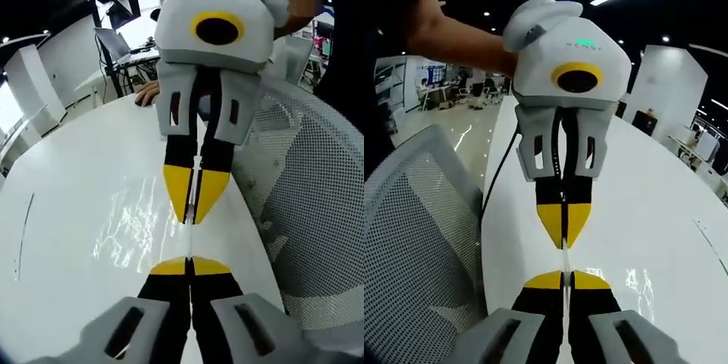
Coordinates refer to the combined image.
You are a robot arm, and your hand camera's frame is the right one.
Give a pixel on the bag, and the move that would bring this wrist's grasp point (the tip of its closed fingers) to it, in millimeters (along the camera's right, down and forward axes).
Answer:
(638,284), offset (120, 103, 71)

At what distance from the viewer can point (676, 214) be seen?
35.6 centimetres

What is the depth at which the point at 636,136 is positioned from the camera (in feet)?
3.238

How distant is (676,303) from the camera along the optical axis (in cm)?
14.9

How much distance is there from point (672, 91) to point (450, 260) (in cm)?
310.0

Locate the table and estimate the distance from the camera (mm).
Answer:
(664, 205), 382 mm

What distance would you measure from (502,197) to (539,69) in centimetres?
26.3

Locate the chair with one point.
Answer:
(399, 250)

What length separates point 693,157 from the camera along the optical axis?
2111 mm

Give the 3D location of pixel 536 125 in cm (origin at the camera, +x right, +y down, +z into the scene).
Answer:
(-0.9, -4.9, 13.5)

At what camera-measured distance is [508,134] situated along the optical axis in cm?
56.1

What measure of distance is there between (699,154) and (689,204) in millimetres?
2116

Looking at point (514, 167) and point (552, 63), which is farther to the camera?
point (514, 167)

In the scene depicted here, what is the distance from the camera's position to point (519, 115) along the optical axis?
0.132m

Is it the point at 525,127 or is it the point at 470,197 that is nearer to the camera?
the point at 525,127

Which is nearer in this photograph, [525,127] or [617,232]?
[525,127]

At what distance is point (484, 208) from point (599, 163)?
22.4 centimetres

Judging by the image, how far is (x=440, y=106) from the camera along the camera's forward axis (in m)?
3.890

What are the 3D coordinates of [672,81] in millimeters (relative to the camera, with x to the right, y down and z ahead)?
(1985, -1758, 1650)

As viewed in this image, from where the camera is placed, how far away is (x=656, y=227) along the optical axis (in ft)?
0.995
